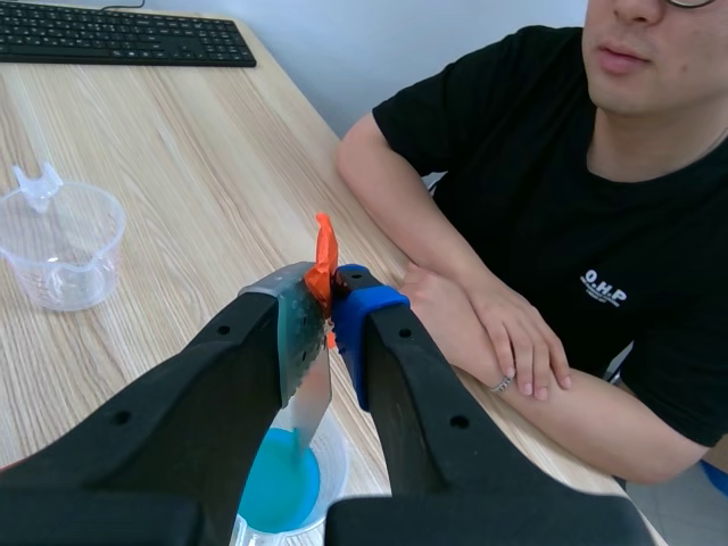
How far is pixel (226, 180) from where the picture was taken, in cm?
Roughly 56.6 cm.
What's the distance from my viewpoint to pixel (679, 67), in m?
Roughly 0.351 m.
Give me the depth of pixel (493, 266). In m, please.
Roughly 0.620 m.
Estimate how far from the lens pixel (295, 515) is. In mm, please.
Roughly 340 mm.
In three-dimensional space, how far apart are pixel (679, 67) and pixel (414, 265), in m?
Roughly 0.307 m.
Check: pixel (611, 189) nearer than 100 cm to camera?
Yes.
